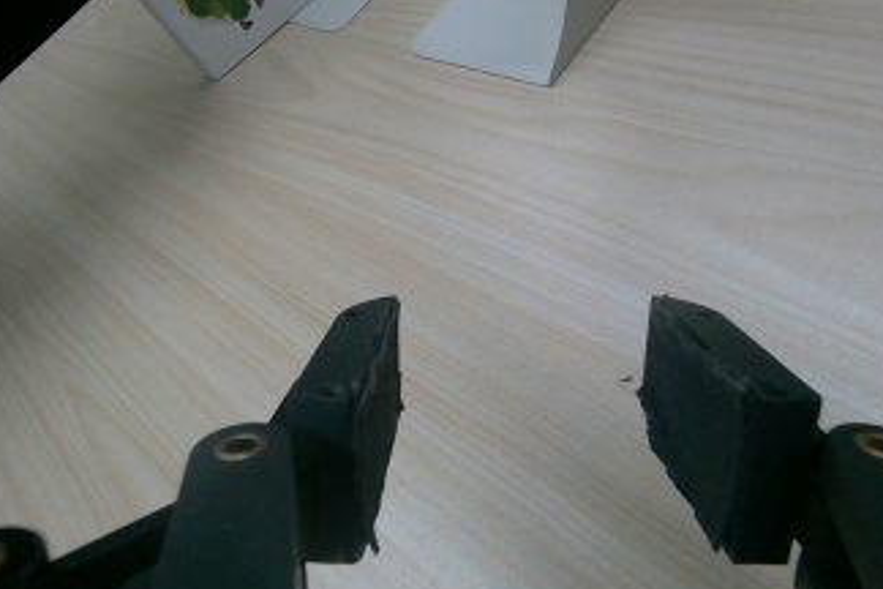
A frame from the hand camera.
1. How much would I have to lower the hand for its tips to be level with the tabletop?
6.7 cm
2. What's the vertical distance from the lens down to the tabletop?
16.5 cm
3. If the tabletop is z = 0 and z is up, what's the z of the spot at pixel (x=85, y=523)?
0.0 cm
